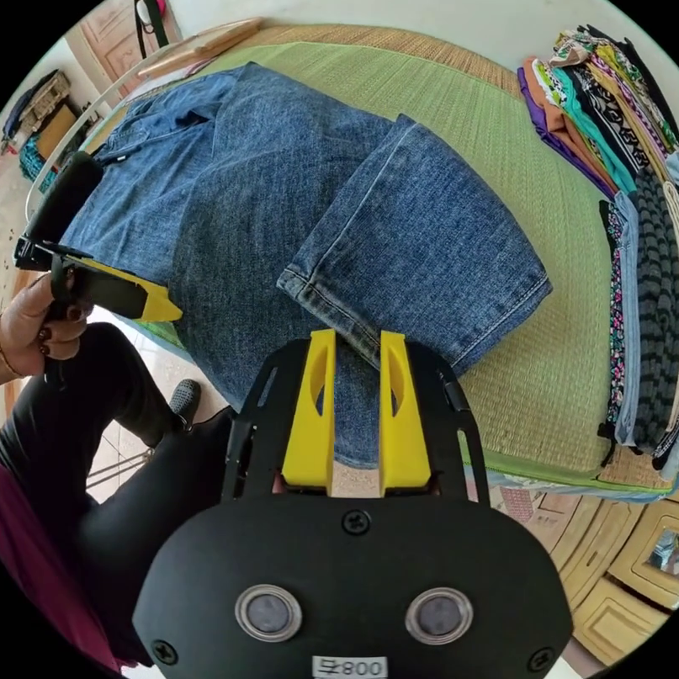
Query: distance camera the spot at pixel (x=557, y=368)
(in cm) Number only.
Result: 20.7
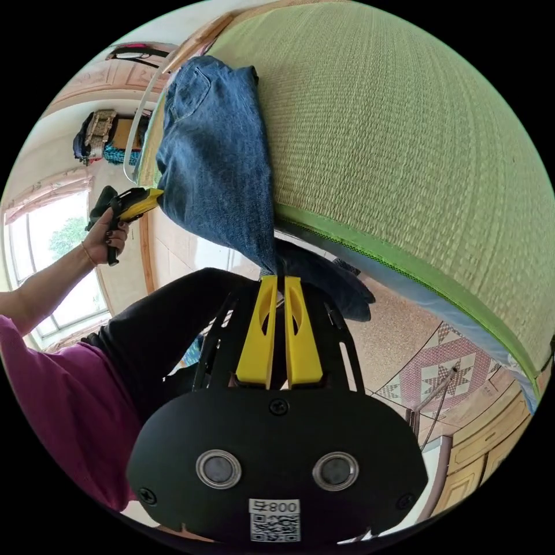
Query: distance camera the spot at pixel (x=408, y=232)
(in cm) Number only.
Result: 13.8
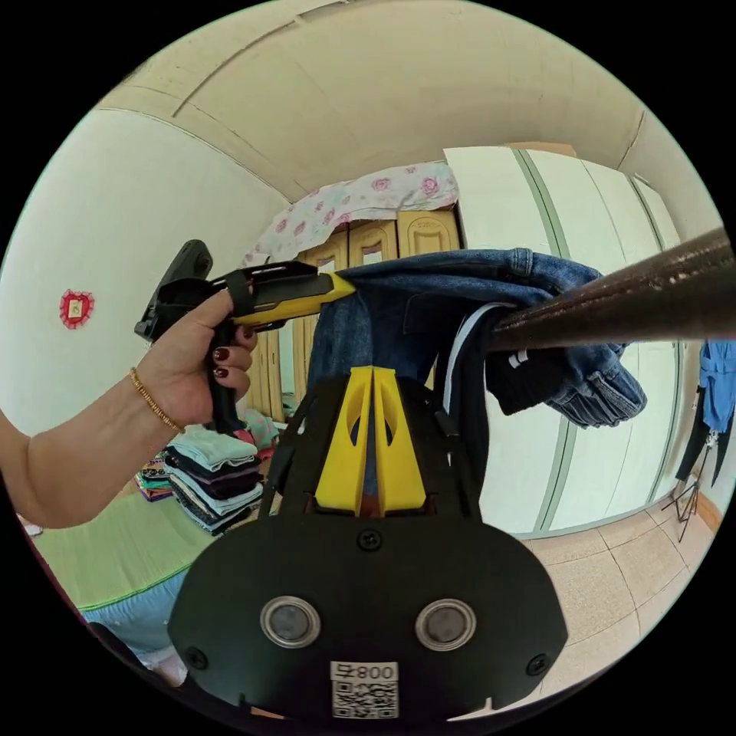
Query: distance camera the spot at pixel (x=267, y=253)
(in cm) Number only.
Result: 164.2
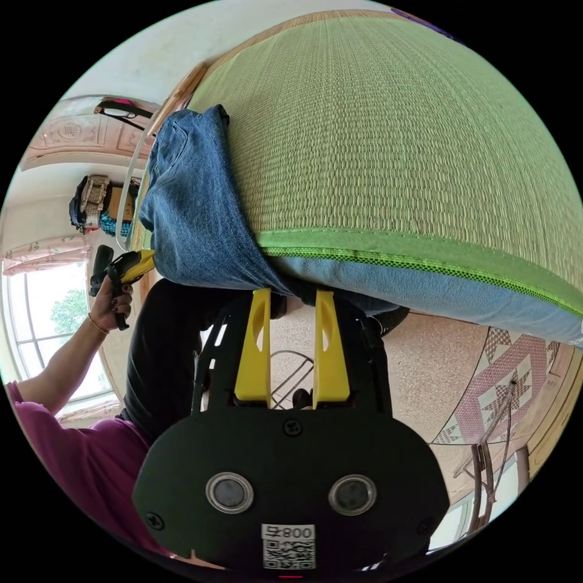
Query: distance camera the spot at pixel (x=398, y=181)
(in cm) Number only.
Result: 10.0
